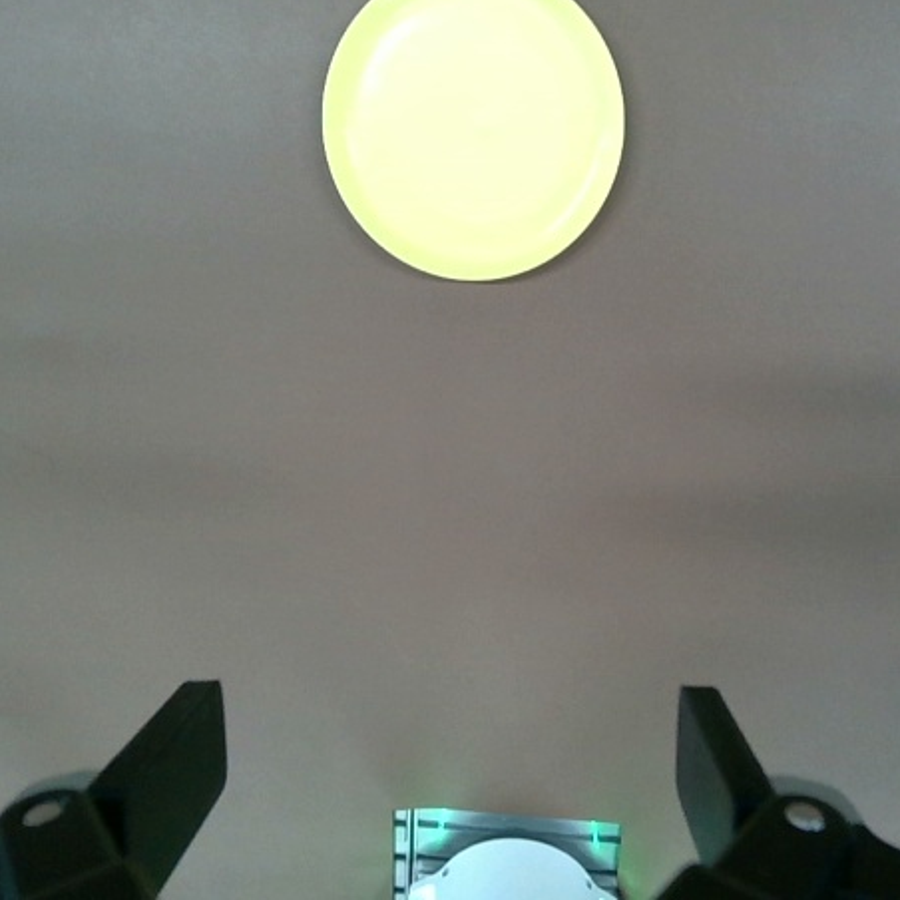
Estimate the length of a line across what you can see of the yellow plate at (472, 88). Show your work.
True size ≈ 18.4 cm
Edge pixels: (323, 119), (622, 119)
Apparent size = 622 − 323 = 299 px
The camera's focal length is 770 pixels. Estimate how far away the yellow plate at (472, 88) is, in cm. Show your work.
Depth = focal length × true size / apparent size = 770 × 18.4 / 299 = 47.4 cm
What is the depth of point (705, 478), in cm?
54.8
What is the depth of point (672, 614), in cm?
58.1
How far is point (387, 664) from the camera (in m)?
0.606
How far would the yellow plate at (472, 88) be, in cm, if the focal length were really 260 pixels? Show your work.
Depth = focal length × true size / apparent size = 260 × 18.4 / 299 = 16.0 cm
